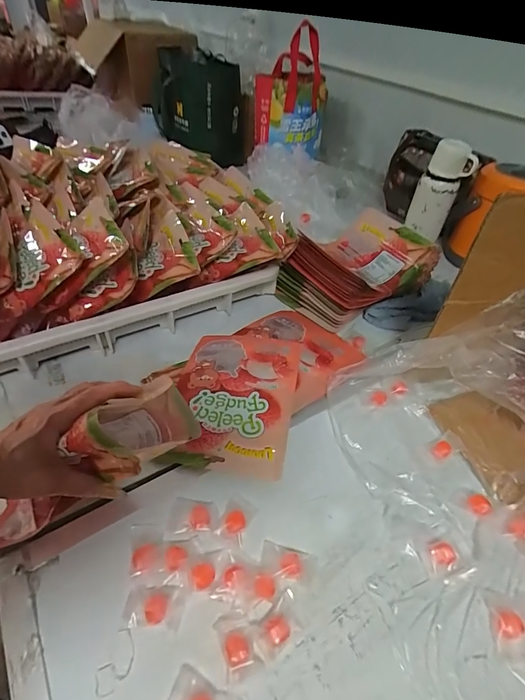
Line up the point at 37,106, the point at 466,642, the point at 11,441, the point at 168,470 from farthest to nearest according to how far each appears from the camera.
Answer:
1. the point at 37,106
2. the point at 168,470
3. the point at 466,642
4. the point at 11,441

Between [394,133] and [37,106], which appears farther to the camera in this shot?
[37,106]

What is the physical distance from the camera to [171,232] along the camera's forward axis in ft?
1.996

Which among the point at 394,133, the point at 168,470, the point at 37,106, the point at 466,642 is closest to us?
the point at 466,642

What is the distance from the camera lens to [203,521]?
1.262 ft

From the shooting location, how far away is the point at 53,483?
0.300 metres

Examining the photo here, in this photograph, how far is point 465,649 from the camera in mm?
330

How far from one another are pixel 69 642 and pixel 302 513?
0.236 metres

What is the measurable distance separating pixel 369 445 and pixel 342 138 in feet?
3.559

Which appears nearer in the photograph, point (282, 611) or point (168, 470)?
point (282, 611)

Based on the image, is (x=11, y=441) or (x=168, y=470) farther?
(x=168, y=470)

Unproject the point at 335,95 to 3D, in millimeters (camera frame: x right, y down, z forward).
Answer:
(206, -713, 1046)

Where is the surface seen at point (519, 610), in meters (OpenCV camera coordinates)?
(0.240, 0.243, 0.348)

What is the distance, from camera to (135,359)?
574mm

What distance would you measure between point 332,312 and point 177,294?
252 mm

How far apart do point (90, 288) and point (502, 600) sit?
0.586 metres

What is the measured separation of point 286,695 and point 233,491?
0.173 m

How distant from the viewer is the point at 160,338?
605mm

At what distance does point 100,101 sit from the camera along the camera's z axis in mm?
967

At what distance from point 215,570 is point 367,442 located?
9.11 inches

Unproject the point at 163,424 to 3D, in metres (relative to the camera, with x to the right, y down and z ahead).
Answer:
(-0.099, 0.074, 0.374)

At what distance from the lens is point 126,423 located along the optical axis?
38.2 cm

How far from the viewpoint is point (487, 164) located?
0.749 metres
